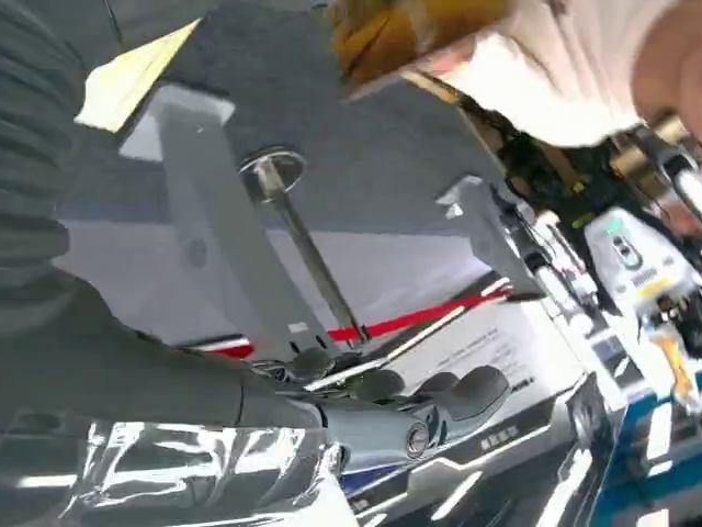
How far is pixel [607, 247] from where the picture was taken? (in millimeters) 1693 mm.
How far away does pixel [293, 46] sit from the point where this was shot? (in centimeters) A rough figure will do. 167 cm.
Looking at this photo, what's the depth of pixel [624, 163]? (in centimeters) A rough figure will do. 176 cm.
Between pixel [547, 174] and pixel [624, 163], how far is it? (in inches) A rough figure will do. 12 in.
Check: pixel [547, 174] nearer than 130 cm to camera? Nope.
